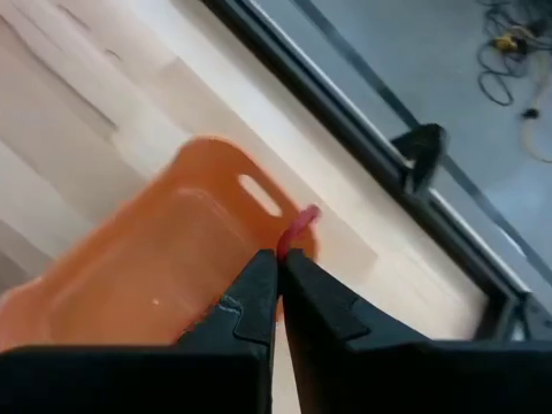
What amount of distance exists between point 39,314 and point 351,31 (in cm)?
172.0

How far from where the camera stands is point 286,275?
0.09 meters

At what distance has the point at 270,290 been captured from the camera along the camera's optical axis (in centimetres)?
7.8

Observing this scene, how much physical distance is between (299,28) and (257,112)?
138.3 centimetres

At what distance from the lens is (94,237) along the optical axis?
0.621 feet

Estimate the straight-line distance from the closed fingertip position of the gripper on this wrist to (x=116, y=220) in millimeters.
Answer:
128

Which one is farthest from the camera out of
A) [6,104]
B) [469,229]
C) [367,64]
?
[367,64]

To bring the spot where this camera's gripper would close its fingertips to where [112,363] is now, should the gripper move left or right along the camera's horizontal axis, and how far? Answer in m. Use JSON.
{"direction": "left", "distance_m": 0.017}

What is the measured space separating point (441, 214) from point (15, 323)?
31.4 cm

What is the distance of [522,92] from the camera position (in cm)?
210.5

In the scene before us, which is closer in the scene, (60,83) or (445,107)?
(60,83)

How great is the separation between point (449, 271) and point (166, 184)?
0.853ft

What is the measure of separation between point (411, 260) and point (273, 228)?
0.488ft

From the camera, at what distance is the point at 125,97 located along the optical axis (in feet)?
0.82

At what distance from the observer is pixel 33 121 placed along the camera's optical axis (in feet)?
0.72

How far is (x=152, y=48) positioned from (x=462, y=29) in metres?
2.20

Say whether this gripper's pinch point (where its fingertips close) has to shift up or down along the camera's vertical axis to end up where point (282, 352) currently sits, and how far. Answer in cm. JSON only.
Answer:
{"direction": "down", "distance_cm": 8.3}

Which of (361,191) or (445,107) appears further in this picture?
(445,107)

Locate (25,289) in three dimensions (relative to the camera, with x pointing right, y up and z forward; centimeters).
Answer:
(-11.3, -3.7, 16.0)

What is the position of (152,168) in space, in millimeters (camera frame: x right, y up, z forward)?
(-83, 26, 247)

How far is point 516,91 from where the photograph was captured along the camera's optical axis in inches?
82.13

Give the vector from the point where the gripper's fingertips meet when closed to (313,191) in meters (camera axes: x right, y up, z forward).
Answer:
(0.026, 0.030, 0.189)

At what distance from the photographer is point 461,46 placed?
6.442ft

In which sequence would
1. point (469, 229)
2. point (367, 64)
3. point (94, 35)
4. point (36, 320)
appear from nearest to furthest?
point (36, 320) < point (94, 35) < point (469, 229) < point (367, 64)

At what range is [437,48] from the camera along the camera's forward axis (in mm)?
1872

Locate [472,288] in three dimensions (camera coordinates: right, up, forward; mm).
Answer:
(176, -73, 349)
